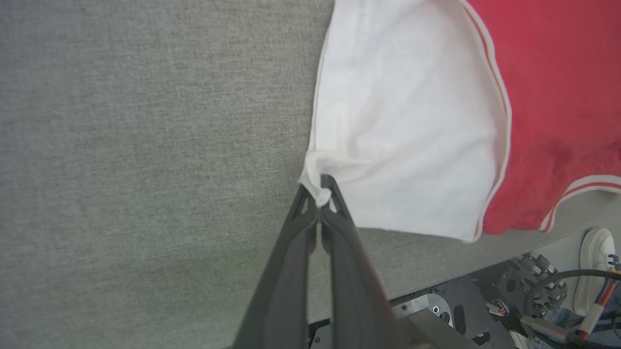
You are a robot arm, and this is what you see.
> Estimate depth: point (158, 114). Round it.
~10 cm
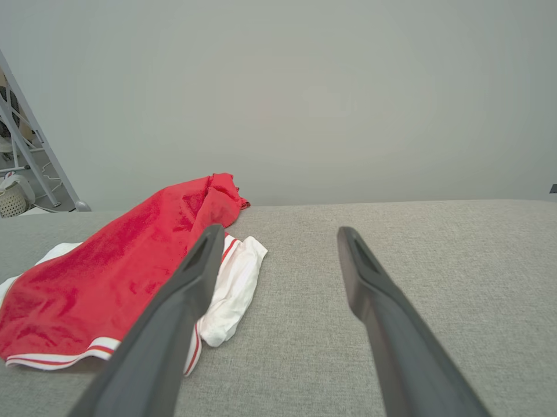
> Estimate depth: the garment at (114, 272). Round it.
~29 cm
